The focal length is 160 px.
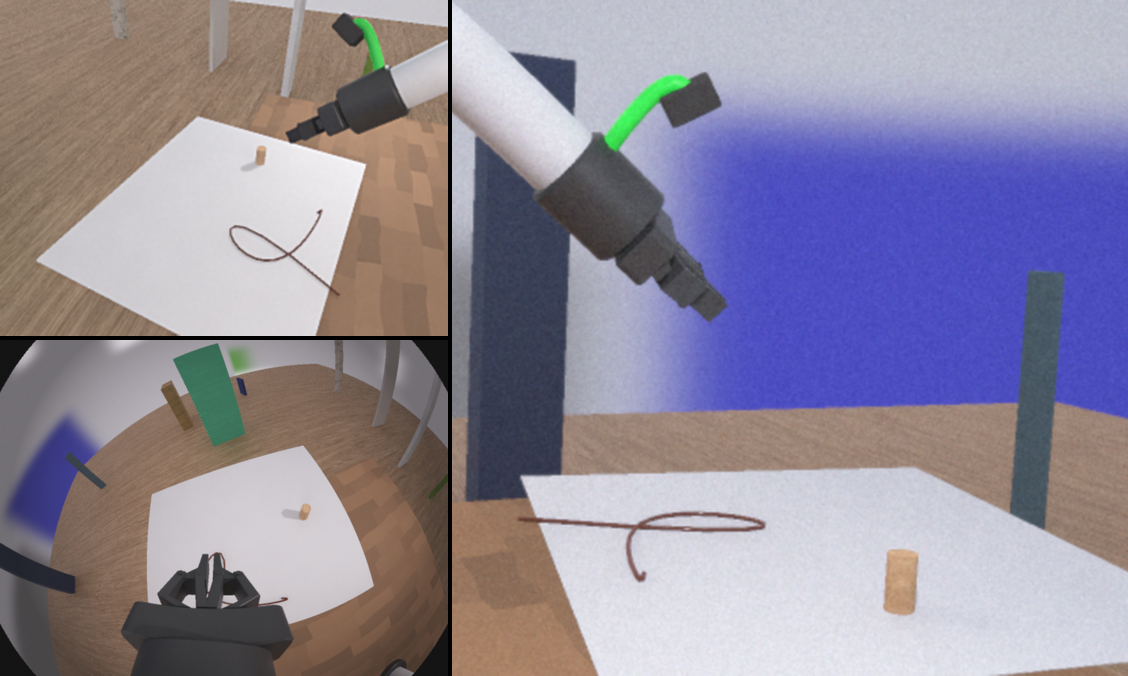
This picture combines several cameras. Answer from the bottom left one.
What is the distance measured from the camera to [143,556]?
4.067ft

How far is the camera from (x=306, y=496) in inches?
13.88

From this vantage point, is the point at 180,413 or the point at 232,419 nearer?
the point at 232,419

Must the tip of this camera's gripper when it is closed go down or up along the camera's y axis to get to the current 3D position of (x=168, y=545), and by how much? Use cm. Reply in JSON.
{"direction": "down", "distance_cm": 4.8}

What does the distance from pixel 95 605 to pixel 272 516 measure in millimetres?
2071

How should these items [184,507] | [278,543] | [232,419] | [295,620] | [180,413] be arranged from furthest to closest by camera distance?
[180,413]
[232,419]
[184,507]
[278,543]
[295,620]

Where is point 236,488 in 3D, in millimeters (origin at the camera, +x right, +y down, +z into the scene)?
(33, -54, 425)

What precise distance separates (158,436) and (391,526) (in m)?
2.857

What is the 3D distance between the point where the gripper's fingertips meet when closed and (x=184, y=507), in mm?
321

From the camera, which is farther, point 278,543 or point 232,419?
point 232,419

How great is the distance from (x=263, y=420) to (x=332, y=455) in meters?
0.946

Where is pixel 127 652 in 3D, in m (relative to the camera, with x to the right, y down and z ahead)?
(-0.875, 1.315, 0.789)

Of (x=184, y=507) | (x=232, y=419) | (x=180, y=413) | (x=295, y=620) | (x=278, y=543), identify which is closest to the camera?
(x=295, y=620)

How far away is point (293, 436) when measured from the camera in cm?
142.5

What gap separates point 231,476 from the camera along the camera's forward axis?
450 millimetres

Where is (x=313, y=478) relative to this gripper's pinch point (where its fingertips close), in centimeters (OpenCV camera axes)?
(25.4, -13.3, 22.2)

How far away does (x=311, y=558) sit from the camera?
283 mm

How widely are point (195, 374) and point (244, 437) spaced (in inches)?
34.31

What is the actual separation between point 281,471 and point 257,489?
0.092 m

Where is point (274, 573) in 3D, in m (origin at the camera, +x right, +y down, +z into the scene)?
(0.105, 0.136, 0.292)

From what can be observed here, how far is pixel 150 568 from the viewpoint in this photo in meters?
0.378

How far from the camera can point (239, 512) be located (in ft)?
1.267

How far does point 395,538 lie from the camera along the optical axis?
0.710 feet

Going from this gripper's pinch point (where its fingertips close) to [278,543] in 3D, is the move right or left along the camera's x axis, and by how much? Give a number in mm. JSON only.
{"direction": "right", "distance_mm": 132}

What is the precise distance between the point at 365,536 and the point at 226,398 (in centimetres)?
150.8

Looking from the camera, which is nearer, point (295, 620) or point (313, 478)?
point (295, 620)

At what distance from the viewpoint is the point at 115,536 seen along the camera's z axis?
4.842 ft
